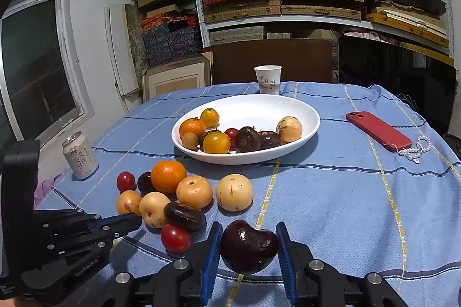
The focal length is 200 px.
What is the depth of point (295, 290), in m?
0.067
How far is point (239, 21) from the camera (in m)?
1.024
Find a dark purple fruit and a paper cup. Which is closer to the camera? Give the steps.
Dark purple fruit: at (247, 250), depth ≈ 9.8 cm
Paper cup: at (268, 75), depth ≈ 45.8 cm
Comparison: 9.8 < 45.8
Closer: dark purple fruit
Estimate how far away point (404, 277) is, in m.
0.122
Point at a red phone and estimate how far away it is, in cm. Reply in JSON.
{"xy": [392, 138], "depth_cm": 28.9}
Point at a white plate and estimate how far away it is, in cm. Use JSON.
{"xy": [260, 111], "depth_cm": 40.5}
